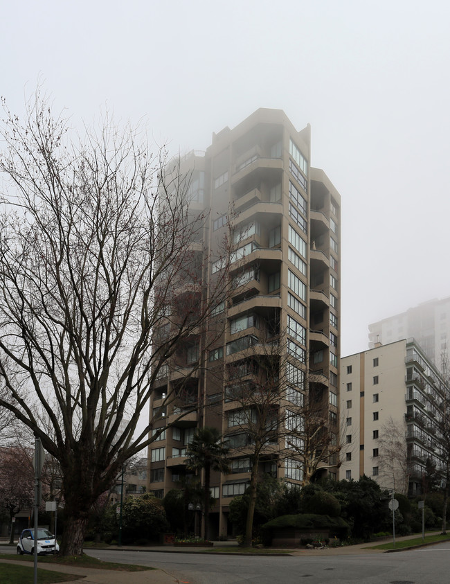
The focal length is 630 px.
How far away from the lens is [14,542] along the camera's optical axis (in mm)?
58688

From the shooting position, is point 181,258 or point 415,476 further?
point 415,476

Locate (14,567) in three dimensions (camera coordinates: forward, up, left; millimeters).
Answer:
(15734, -6842, 5248)

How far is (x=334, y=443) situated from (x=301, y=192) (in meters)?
25.1

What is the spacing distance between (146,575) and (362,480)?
2612cm

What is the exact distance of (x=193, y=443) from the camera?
41.6 m

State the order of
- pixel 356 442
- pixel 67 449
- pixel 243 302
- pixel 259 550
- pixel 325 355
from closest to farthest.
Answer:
pixel 67 449 < pixel 259 550 < pixel 243 302 < pixel 325 355 < pixel 356 442

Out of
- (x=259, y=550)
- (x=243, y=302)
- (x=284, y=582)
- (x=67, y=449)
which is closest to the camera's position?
(x=284, y=582)

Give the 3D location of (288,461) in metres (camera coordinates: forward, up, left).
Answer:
(52.38, -14.05, -5.25)

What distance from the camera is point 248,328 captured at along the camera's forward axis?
53000mm

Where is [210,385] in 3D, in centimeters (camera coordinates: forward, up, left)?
(5619, -831, 126)

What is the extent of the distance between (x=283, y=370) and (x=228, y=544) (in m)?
16.3

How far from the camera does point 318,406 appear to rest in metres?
45.8

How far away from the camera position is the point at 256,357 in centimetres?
3819

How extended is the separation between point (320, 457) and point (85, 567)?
28.0 metres

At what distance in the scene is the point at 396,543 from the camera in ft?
103

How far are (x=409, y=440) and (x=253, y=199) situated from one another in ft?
116

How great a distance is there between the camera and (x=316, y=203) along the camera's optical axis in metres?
69.4

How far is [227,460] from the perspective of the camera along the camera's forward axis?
136 ft

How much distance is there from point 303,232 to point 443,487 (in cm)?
3241

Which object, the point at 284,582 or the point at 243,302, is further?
the point at 243,302

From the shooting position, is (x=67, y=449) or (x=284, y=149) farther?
(x=284, y=149)

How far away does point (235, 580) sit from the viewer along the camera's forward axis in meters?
15.4
